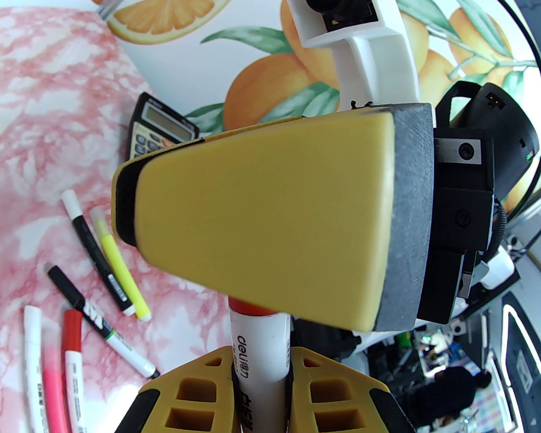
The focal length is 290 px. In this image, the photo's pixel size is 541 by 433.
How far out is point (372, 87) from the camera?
102mm

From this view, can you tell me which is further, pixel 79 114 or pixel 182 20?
pixel 182 20

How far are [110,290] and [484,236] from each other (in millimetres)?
290

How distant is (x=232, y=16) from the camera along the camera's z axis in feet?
1.535

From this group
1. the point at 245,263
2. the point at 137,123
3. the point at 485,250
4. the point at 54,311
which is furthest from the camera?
the point at 137,123

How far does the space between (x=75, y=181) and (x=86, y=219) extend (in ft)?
0.163

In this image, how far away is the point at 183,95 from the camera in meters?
0.556

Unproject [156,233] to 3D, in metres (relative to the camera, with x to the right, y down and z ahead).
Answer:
(-0.015, 0.002, 0.039)

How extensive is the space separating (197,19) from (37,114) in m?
0.400

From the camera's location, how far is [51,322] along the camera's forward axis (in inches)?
7.01

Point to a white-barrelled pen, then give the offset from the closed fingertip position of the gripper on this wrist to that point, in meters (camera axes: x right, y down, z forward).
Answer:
(259, 338), offset (0.004, -0.018, -0.030)

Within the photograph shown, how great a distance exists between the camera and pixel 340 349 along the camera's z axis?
0.319 meters

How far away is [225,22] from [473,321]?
937mm

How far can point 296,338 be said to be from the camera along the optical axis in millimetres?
384

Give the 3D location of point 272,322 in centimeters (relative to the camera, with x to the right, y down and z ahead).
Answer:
(0.2, 2.4, 6.2)

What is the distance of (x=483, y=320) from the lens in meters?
0.464

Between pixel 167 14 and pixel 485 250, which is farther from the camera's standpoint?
pixel 167 14

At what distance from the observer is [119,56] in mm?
453
